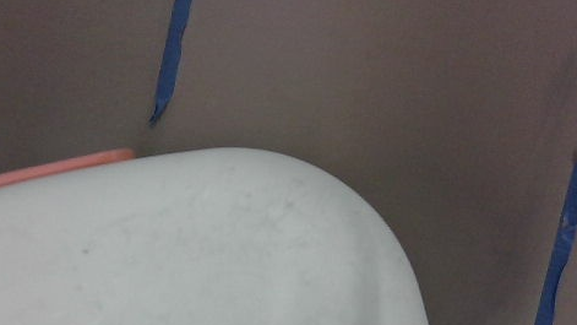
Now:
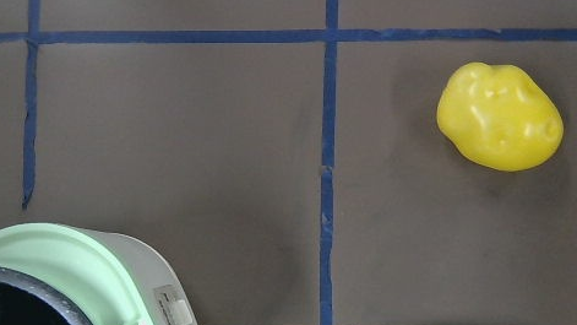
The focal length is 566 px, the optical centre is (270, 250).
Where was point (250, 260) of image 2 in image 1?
[449, 258]
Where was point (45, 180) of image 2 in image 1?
[186, 91]
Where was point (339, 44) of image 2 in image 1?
out of view
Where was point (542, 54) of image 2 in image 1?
out of view
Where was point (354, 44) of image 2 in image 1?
out of view
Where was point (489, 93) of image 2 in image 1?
out of view
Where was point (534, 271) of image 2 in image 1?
out of view
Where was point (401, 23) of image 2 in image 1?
out of view
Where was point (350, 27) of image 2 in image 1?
out of view
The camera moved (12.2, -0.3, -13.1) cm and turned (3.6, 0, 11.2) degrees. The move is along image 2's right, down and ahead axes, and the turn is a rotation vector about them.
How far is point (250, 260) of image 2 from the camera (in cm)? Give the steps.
In image 1: (449, 258)
Lens distortion: small
Corrected for the turn = (449, 258) rotated by (-3.6, 0, -11.2) degrees = (451, 258)
Disparity in x = 451 - 250 = 201 px
Pixels from centre = 451 - 270 = 181 px
Depth = (focal length * move right - pixels from centre * move ahead) / disparity = (566 * 12.2 - 181 * (-13.1)) / 201 = (6905.2 - (-2371.1)) / 201 = 9276.3 / 201 = 46.2 cm
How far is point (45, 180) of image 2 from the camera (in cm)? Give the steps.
In image 1: (186, 91)
Lens distortion: small
Corrected for the turn = (186, 91) rotated by (-3.6, 0, -11.2) degrees = (162, 147)
Disparity in x = 162 - 45 = 117 px
Pixels from centre = 162 - 270 = -108 px
Depth = (focal length * move right - pixels from centre * move ahead) / disparity = (566 * 12.2 - (-108) * (-13.1)) / 117 = (6905.2 - 1414.8) / 117 = 5490.4 / 117 = 46.9 cm
